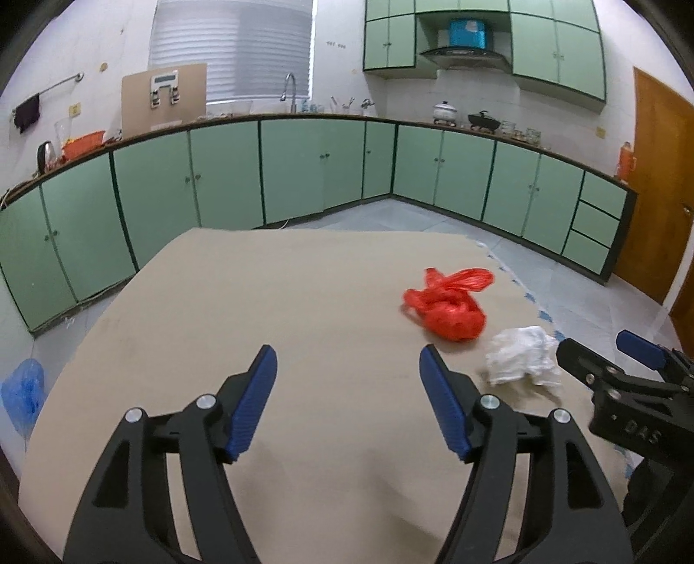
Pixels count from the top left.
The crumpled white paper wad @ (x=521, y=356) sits 17 cm from the camera.
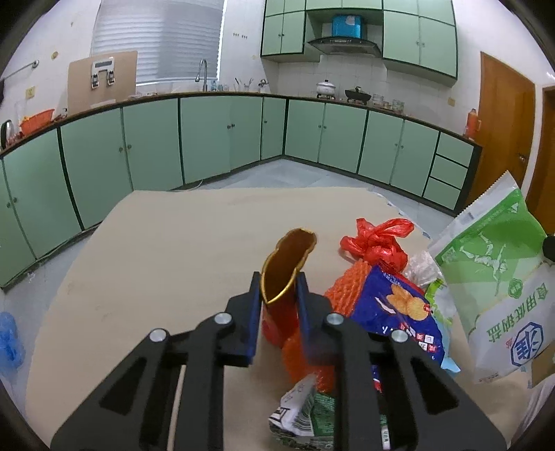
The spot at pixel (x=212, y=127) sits 151 cm from the camera.
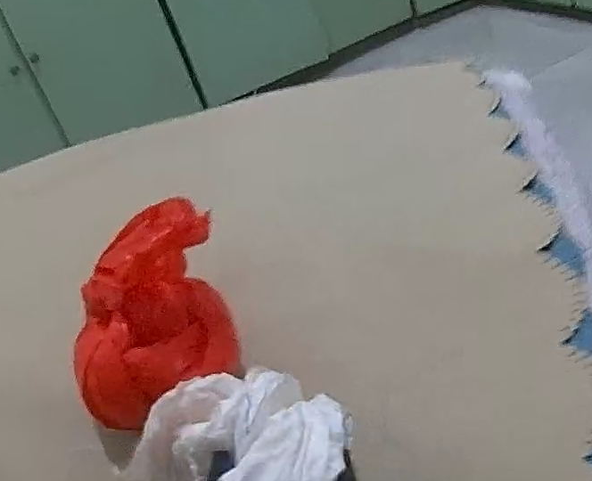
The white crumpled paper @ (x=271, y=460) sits 10 cm from the camera.
